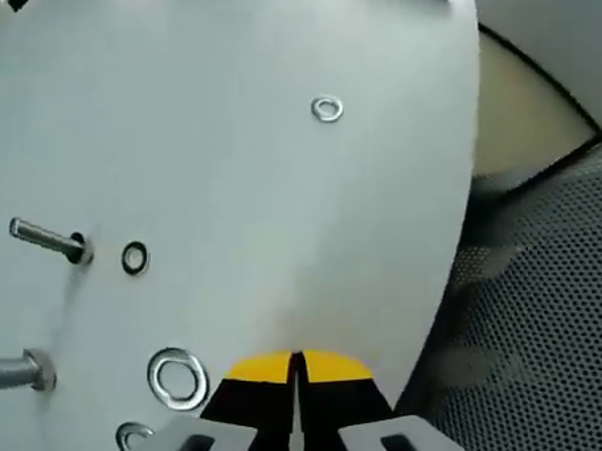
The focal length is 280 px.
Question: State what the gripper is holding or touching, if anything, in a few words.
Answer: Nothing that can be seen

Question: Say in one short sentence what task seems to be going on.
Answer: The gripper seems to be sorting or picking up small hardware from a table.

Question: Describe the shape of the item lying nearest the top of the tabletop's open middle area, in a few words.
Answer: A flat ring with a central hole

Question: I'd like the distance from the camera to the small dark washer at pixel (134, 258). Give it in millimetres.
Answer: 139

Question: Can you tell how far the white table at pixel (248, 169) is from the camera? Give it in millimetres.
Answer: 153

